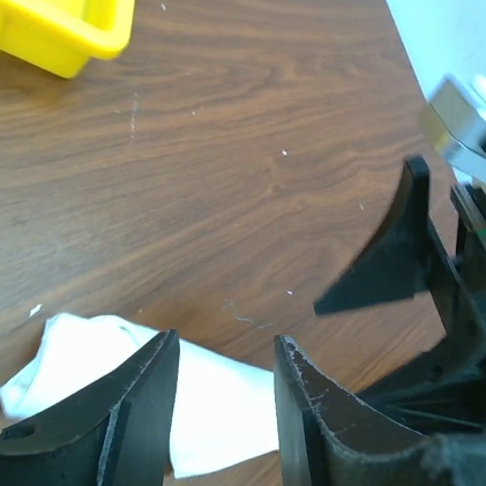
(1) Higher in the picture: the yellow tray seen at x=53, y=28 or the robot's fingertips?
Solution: the yellow tray seen at x=53, y=28
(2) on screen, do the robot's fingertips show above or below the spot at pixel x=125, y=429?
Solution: above
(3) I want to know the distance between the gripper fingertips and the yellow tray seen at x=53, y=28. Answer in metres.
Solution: approx 0.212 metres
